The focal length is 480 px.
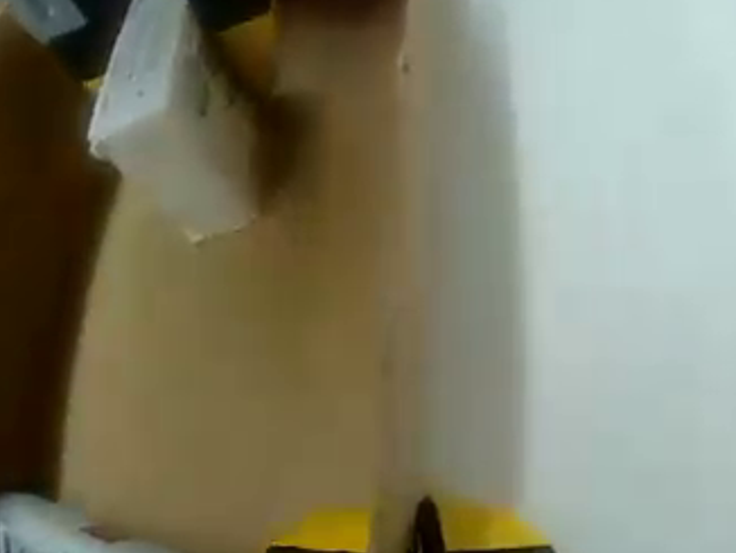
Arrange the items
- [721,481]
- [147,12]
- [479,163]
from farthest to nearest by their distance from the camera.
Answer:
1. [479,163]
2. [147,12]
3. [721,481]

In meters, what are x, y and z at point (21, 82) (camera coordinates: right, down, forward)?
(-0.136, -0.076, 0.138)

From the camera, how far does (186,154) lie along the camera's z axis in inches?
5.01

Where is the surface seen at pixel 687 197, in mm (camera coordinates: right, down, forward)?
(111, -29, 139)

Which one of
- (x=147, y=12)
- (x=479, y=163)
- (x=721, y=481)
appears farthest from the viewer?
(x=479, y=163)

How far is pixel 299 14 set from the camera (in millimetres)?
203

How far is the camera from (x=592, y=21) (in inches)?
6.96

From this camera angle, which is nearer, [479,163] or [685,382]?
[685,382]

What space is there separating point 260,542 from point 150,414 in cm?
5.8

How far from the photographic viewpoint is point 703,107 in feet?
0.493

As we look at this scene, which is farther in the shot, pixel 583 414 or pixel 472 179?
pixel 472 179

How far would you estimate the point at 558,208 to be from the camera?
0.148 m

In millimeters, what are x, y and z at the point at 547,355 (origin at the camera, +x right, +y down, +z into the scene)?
(53, 23, 133)

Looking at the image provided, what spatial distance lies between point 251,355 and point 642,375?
0.400 feet

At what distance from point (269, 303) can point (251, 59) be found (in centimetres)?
8.5

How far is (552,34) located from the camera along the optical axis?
17.7 cm

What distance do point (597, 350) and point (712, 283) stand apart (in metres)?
0.049

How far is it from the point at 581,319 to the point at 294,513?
104mm

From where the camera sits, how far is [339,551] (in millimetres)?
81

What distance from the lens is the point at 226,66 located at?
0.148 m

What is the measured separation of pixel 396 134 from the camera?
0.169m

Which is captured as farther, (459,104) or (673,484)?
(459,104)

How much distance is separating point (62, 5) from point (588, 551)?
0.750ft
